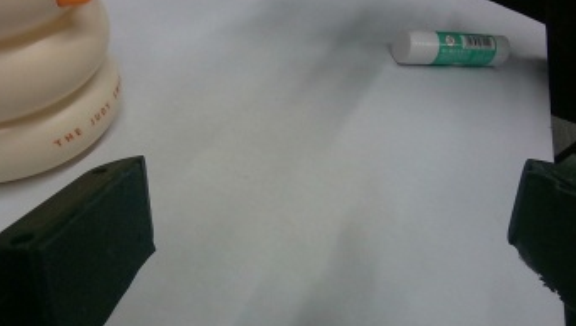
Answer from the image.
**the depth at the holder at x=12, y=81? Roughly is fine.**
~13 cm

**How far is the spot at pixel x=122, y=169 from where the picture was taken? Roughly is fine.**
~8 cm

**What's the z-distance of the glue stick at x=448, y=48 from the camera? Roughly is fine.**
~28 cm

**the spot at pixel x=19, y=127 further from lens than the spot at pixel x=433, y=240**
No

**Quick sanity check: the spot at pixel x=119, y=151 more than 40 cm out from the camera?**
No

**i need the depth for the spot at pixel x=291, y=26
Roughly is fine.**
~29 cm

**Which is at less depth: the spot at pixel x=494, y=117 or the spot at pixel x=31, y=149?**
The spot at pixel x=31, y=149

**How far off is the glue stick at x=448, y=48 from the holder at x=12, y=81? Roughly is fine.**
~27 cm

